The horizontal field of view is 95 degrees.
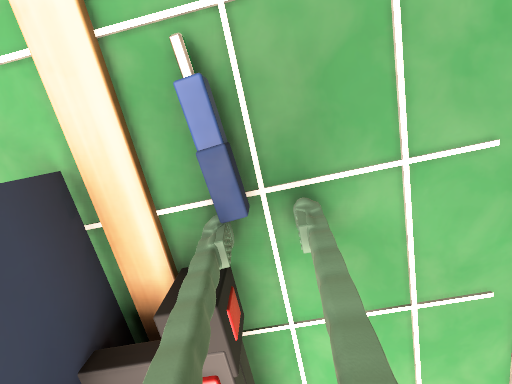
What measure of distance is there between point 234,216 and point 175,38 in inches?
4.37

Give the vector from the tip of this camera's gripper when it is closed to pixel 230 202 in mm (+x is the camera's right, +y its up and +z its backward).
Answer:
(-22, 16, 20)

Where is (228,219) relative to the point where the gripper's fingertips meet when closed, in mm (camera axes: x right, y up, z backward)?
(-23, 5, 17)

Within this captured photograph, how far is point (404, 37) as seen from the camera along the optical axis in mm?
143

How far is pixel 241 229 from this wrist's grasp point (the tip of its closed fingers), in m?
0.018

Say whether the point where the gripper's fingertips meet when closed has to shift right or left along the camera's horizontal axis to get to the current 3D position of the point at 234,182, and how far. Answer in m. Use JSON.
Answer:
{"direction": "left", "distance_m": 0.019}

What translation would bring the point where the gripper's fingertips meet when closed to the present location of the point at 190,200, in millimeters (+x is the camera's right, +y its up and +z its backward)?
(-54, 17, -2)

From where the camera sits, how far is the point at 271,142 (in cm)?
16.1

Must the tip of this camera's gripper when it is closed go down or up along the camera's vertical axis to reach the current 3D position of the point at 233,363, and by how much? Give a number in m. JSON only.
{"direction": "down", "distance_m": 0.083}

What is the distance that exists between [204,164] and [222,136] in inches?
0.82

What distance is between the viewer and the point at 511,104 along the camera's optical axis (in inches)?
5.95

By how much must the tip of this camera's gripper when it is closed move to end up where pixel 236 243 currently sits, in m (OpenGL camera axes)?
(-0.020, -0.017, -0.010)

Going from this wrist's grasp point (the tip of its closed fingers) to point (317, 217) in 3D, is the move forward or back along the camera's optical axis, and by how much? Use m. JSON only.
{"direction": "back", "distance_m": 0.030}

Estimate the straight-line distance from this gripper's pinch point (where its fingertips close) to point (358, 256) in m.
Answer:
0.079

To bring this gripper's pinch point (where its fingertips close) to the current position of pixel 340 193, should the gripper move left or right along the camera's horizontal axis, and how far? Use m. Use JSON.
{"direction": "right", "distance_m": 0.056}

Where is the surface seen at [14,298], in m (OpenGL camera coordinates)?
(-0.129, -0.057, -0.125)

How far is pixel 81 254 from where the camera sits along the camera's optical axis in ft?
0.562

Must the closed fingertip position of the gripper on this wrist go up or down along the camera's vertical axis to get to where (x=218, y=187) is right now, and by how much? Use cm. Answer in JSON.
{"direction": "up", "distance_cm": 2.6}

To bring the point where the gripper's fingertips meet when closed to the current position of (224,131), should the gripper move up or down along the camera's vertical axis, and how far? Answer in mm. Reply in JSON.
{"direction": "up", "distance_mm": 64}

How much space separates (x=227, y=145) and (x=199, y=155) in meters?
0.019
